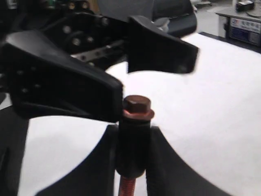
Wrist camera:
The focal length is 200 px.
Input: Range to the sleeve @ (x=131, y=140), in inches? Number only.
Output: 3.9
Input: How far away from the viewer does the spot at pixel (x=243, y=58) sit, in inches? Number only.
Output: 20.3
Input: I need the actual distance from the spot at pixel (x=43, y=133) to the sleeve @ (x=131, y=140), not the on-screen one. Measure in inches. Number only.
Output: 17.5
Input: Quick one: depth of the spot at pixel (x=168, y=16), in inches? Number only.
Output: 76.1
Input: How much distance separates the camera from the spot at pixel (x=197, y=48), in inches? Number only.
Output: 5.7
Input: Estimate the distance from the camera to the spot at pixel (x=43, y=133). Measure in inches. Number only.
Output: 18.9
